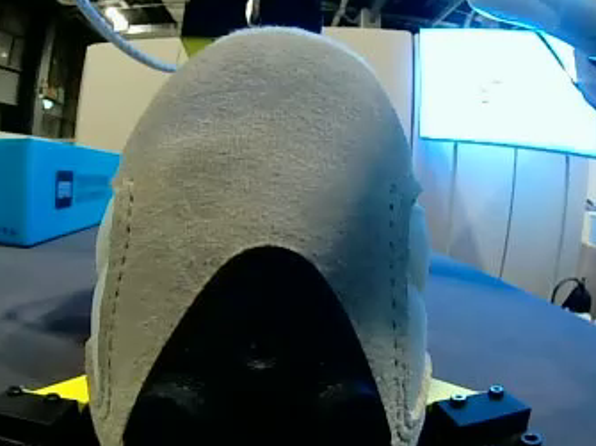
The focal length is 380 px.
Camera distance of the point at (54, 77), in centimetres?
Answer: 522.3 cm
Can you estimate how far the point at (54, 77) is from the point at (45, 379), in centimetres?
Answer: 704.5 cm
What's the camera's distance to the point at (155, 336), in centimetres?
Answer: 6.1 cm
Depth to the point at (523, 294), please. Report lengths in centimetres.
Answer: 40.4 cm
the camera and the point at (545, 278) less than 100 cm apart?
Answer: no
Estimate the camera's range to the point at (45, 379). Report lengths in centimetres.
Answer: 14.2 cm
